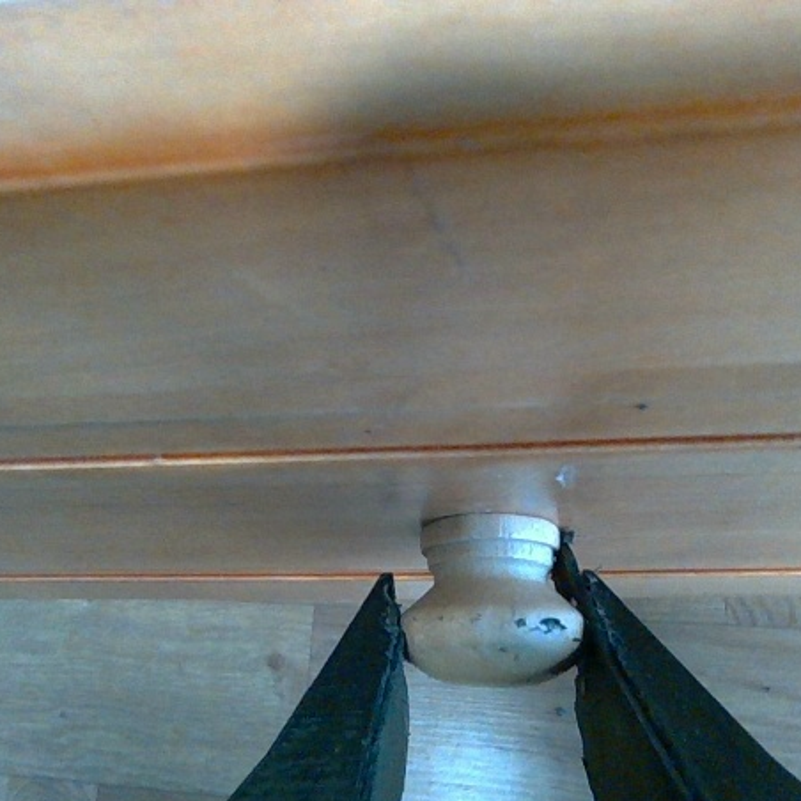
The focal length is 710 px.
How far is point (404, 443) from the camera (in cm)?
6.6
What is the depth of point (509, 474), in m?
0.073
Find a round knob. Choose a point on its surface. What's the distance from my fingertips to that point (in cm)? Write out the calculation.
Where the fingertips would meet: pixel (469, 592), depth ≈ 10.0 cm
Round knob: pixel (491, 622), depth ≈ 8.4 cm
Ahead = object depth − fingertip depth = 8.4 − 10.0 = -1.6 cm
Right of the fingertips ≈ 0.1 cm
Down from the fingertips ≈ 0.0 cm
Straight-line distance = √(ahead² + right² + down²) = √((-1.6)² + 0.1² + 0.0²) = 1.6 cm
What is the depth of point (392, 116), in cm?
3.4
